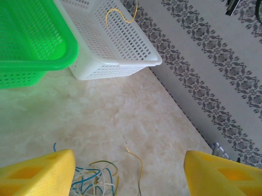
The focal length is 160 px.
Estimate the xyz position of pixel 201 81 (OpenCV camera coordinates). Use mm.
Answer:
(274, -69, 603)

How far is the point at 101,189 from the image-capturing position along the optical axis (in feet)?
0.841

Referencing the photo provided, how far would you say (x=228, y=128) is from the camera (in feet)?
1.929

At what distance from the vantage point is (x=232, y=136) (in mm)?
587

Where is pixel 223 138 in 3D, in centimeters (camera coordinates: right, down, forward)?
(36.1, 14.7, 60.6)

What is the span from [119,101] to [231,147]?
48.5cm

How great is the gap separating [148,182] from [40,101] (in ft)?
0.836

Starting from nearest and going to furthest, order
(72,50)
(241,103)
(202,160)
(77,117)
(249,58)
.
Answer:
(202,160), (72,50), (77,117), (249,58), (241,103)

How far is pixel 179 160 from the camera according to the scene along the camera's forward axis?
0.419m

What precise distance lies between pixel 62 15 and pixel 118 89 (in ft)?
0.690

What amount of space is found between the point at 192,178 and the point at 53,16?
0.314 metres

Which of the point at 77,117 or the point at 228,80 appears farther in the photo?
the point at 228,80

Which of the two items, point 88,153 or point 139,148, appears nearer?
point 88,153

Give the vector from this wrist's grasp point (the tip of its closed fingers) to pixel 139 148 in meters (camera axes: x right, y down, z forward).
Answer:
(0.025, 0.076, 0.263)

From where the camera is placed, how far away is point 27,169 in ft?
0.236

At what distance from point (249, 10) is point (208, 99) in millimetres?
303

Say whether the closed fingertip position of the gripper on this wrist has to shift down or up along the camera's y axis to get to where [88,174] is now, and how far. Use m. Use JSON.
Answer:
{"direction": "down", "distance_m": 0.086}

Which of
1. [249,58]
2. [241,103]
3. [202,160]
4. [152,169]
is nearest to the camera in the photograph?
[202,160]

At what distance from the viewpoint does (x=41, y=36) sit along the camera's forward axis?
0.294 meters

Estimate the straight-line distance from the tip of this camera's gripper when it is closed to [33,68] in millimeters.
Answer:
168

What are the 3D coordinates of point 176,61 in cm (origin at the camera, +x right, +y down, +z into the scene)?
(19.0, -15.2, 63.7)

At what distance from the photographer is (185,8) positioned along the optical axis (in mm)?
571

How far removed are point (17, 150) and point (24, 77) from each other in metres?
0.102

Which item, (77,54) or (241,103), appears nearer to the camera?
(77,54)

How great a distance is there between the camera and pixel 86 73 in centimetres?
32.4

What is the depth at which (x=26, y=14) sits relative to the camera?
0.310m

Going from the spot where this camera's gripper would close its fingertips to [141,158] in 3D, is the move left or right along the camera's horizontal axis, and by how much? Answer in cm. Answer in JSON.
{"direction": "right", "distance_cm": 2.8}
